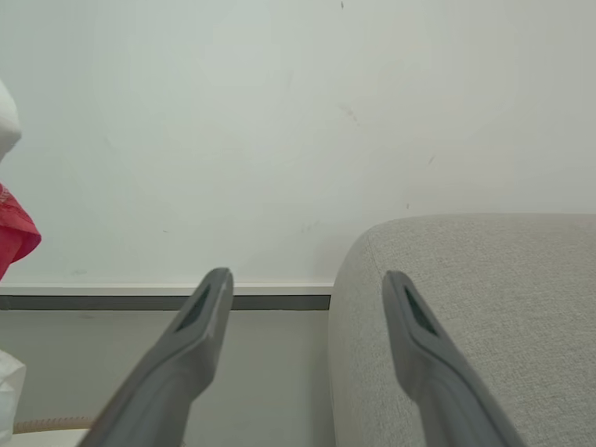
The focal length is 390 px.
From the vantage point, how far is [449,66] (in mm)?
652

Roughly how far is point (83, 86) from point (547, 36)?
777 millimetres

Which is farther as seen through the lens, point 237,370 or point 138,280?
point 138,280

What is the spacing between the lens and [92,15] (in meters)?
0.626

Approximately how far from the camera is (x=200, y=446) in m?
0.568

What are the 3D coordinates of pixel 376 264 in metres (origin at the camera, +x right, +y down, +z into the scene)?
(0.090, 0.047, 0.438)

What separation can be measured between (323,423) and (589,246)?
0.461 metres

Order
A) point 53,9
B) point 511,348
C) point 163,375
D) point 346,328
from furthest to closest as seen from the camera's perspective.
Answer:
point 53,9, point 346,328, point 511,348, point 163,375

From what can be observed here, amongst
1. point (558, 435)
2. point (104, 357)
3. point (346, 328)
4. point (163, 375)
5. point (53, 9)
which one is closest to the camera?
point (163, 375)

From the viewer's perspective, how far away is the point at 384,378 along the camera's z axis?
1.020 ft

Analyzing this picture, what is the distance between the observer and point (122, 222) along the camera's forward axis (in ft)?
2.548

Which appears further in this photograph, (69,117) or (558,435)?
(69,117)

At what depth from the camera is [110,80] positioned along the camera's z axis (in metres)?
0.665

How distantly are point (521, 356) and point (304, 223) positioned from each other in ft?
1.777

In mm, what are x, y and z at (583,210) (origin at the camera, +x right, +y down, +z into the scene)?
(588, -29, 756)

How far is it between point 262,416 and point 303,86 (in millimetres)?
562

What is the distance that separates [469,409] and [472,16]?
0.709 m

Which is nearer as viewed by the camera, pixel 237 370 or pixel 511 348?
pixel 511 348

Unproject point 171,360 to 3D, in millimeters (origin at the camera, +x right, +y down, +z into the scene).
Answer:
(-26, 28, 77)

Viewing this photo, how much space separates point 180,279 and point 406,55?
620 millimetres

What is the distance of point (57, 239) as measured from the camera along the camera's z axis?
0.791 meters

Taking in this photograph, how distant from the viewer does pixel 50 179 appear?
0.737 metres

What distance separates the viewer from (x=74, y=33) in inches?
25.04
